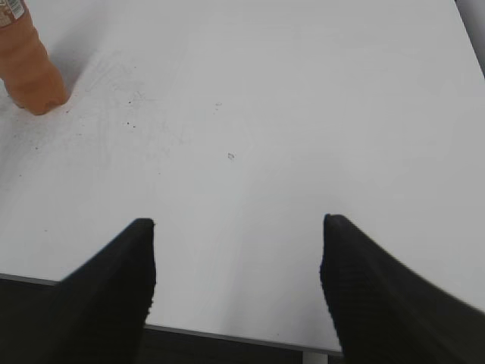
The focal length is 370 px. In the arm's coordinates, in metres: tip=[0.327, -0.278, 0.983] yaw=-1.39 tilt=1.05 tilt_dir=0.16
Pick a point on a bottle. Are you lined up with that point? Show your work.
Bottle: pixel (34, 83)
Where the gripper would land if it went straight down: (225, 360)
Offset right in the picture ≈ -0.220 m
Offset up in the picture ≈ 0.278 m
Picture right, in the arm's axes = (cos(yaw), sin(yaw)) = (cos(-1.39), sin(-1.39)) = (0.180, -0.984)
Picture up, in the arm's axes = (-sin(yaw), cos(yaw)) = (0.984, 0.180)
Move = offset right × picture right + offset up × picture up = -0.220 × (0.180, -0.984) + 0.278 × (0.984, 0.180) = (0.234, 0.267) m
New position = tip + move = (0.327, -0.278) + (0.234, 0.267) = (0.561, -0.011) m
Distance to move = √(0.234² + 0.267²) = 0.355 m
Lined up (within 0.02 m)? 0.355 ≥ 0.02, so no
